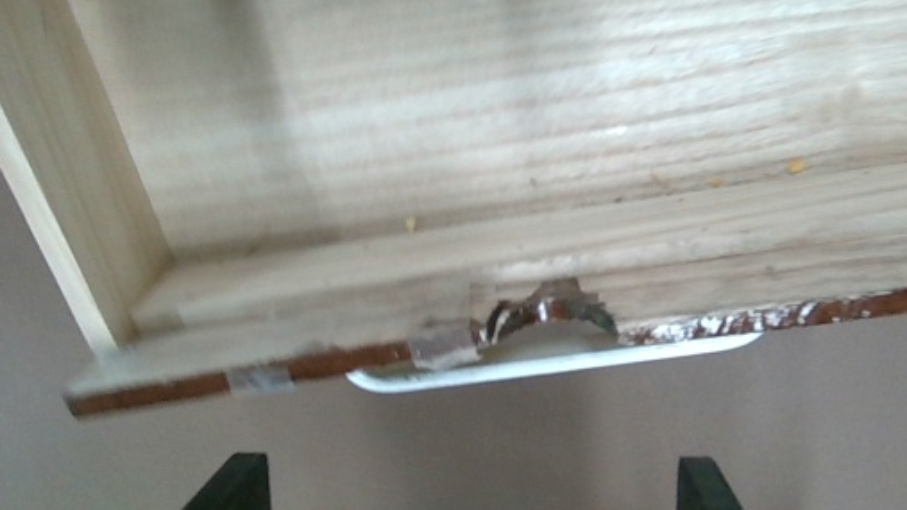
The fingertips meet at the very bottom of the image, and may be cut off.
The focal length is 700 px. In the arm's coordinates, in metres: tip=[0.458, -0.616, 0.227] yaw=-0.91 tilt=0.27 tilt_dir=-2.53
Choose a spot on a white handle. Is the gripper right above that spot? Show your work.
White handle: at (550, 360)
Where the gripper would land: (487, 360)
Error right in the picture: about 0.021 m
Error up in the picture: about -0.019 m
Picture right, in the arm's axes = (cos(yaw), sin(yaw)) = (cos(-0.91), sin(-0.91)) = (0.614, -0.790)
Picture up, in the arm's axes = (-sin(yaw), cos(yaw)) = (0.790, 0.614)
Move = error right * picture right + error up * picture up = 0.021 * (0.614, -0.790) + (-0.019) * (0.790, 0.614) = (-0.002, -0.028) m
New position = tip + move = (0.458, -0.616) + (-0.002, -0.028) = (0.456, -0.644) m
Length of the move = sqrt((-0.002)^2 + (-0.028)^2) = 0.028 m
Lined up (within 0.02 m)? 0.028 >= 0.02, so no
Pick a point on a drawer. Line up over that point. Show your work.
Drawer: at (530, 27)
Where the gripper would land: (487, 360)
Error right in the picture: about 0.014 m
Error up in the picture: about 0.098 m
Picture right, in the arm's axes = (cos(yaw), sin(yaw)) = (cos(-0.91), sin(-0.91)) = (0.614, -0.790)
Picture up, in the arm's axes = (-sin(yaw), cos(yaw)) = (0.790, 0.614)
Move = error right * picture right + error up * picture up = 0.014 * (0.614, -0.790) + 0.098 * (0.790, 0.614) = (0.086, 0.049) m
New position = tip + move = (0.458, -0.616) + (0.086, 0.049) = (0.544, -0.567) m
Length of the move = sqrt(0.086^2 + 0.049^2) = 0.099 m
Lined up to begin with (within 0.02 m)? 0.099 >= 0.02, so no
